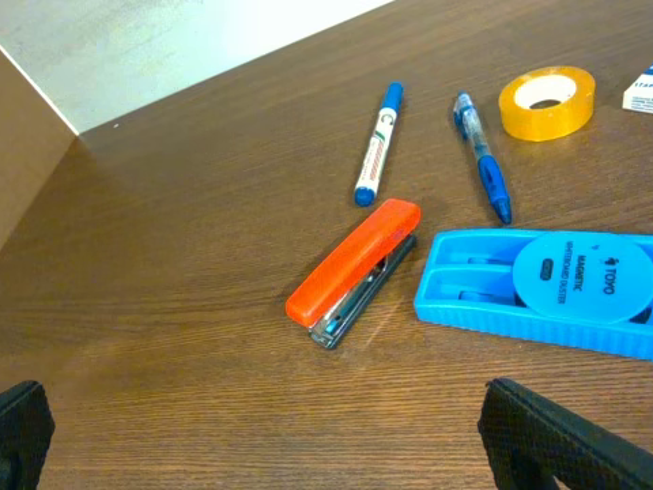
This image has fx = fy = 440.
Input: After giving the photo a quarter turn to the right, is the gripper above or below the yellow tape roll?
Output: above
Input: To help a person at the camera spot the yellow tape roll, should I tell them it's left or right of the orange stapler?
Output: right
